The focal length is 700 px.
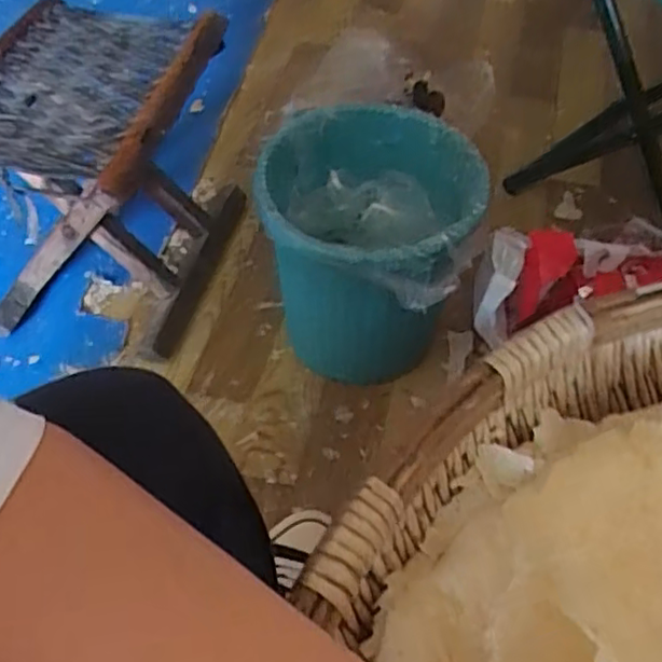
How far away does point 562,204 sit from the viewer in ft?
3.723

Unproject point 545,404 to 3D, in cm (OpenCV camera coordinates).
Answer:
(14.2, 4.9, 46.5)

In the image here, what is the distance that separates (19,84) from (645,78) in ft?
3.044

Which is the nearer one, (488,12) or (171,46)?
(171,46)

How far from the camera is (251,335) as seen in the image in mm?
1002

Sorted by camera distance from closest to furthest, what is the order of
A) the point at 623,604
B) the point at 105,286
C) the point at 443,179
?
the point at 623,604
the point at 443,179
the point at 105,286

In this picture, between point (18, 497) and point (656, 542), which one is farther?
point (656, 542)

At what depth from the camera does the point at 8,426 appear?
258 mm

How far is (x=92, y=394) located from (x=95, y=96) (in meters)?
0.603

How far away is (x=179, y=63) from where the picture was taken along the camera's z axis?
85.2cm

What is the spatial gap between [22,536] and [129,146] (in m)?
0.588

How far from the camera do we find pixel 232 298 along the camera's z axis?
1068 mm

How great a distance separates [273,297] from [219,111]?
0.499 metres

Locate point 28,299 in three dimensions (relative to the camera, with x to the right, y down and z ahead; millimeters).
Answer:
(-437, -46, 1012)

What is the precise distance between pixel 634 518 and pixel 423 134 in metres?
0.553

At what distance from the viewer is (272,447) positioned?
0.900 m

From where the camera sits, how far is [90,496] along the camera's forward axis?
251mm

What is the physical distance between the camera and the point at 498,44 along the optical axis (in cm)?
138.6

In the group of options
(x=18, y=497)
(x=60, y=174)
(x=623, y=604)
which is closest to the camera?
(x=18, y=497)

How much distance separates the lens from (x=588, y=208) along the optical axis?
1170mm

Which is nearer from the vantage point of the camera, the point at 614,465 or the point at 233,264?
the point at 614,465

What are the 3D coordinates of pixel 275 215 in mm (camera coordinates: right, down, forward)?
(-60, -125, 755)

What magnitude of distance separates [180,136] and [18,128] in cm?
53.0
